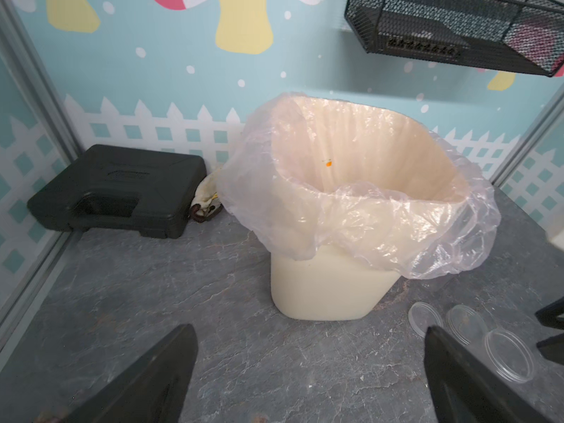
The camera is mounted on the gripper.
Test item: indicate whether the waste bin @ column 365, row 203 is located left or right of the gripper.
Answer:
right
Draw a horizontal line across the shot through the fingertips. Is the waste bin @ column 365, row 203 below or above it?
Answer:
above
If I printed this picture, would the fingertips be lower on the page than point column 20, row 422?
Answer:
no
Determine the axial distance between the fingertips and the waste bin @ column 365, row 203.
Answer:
10.3 centimeters
